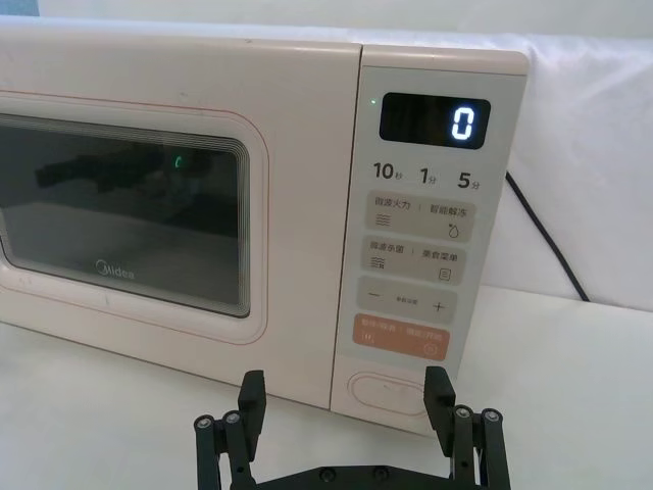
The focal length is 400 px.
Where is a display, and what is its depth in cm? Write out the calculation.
Location: (435, 120)
Opposite edges: (380, 115), (487, 125)
Span in pixels = √((487 - 380)² + (125 - 115)²) = 107 px
True span ≈ 5.2 cm
Distance = focal length × true span / span in pixels = 400 × 5.2 / 107 = 19.4 cm
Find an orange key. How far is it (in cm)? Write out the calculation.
Location: (401, 338)
Opposite edges: (354, 327), (447, 347)
Span in pixels = √((447 - 354)² + (347 - 327)²) = 95 px
True span ≈ 5.8 cm
Distance = focal length × true span / span in pixels = 400 × 5.8 / 95 = 24.4 cm
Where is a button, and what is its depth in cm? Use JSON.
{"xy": [390, 390], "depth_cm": 26.6}
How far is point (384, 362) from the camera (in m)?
0.26
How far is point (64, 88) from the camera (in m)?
0.26
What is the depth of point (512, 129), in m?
0.19
